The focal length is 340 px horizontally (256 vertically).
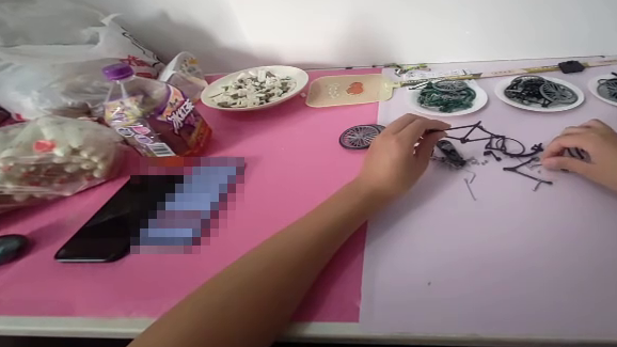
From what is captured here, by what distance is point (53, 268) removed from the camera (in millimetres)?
503

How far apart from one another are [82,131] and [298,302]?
45.1 centimetres

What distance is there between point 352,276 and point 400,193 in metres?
0.12

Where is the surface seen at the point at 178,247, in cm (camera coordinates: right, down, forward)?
(-13.9, 10.1, 47.6)

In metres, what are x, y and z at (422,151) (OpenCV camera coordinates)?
(0.137, -0.033, 0.395)

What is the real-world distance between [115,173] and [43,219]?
4.10 inches

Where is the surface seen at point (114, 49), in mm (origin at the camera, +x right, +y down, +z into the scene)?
(-379, -330, 703)

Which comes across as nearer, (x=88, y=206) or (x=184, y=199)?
(x=184, y=199)

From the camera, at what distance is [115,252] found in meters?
0.49

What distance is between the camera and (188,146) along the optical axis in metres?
0.57

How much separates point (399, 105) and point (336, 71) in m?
0.23

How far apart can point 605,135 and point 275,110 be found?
0.54m

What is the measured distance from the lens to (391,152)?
0.37 metres

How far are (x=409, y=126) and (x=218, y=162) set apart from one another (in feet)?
1.02

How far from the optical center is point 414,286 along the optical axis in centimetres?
36.0

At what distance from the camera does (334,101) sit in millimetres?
643

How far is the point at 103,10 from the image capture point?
0.76 metres

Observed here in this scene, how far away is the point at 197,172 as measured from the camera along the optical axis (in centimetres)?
53.1

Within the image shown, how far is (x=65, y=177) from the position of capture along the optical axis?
0.57 m
